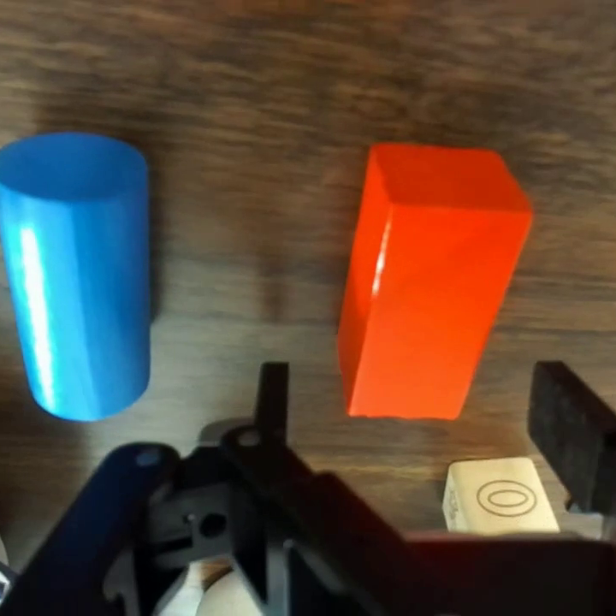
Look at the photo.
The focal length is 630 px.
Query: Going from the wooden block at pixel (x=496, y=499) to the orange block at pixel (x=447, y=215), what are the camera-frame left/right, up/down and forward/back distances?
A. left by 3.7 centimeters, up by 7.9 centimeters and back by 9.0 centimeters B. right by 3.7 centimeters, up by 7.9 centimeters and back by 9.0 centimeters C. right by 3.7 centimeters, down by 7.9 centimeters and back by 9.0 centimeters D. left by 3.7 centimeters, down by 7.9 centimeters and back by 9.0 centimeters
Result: A. left by 3.7 centimeters, up by 7.9 centimeters and back by 9.0 centimeters
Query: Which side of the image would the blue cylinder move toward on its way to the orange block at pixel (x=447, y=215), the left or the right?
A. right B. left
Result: A. right
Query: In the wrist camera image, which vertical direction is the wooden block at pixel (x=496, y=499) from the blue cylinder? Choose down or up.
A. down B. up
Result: A. down
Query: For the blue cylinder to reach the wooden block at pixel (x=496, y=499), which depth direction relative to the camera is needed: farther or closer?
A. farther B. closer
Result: A. farther
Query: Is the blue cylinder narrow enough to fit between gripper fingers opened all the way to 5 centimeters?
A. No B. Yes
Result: B. Yes
